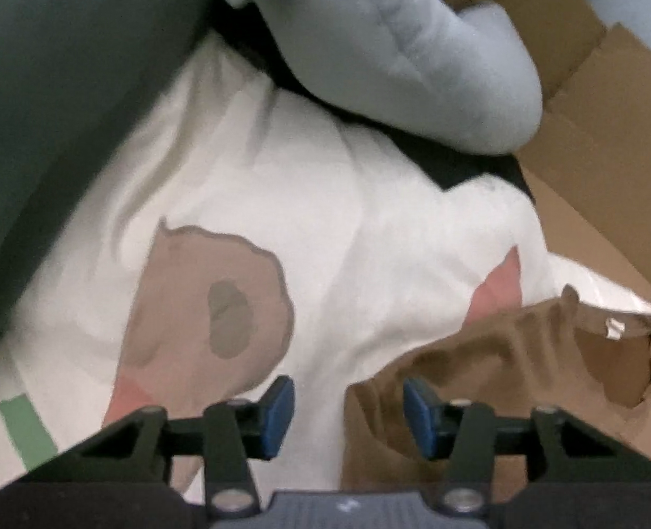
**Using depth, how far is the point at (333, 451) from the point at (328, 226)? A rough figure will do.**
Just about 11 cm.

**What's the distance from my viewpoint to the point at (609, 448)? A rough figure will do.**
6 cm or so.

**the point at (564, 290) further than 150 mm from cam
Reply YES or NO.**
YES

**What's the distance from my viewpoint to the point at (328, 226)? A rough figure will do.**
Close to 19 cm.

